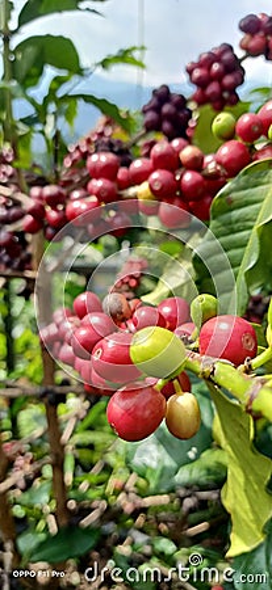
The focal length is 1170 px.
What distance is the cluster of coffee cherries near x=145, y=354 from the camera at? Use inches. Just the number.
11.7

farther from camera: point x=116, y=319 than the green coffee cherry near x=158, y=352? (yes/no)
yes

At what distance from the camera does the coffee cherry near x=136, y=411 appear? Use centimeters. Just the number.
31.2

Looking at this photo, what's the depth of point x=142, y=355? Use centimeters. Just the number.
29.7

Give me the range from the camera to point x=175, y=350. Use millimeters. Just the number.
299

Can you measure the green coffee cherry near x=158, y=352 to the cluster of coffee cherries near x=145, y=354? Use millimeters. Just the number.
3

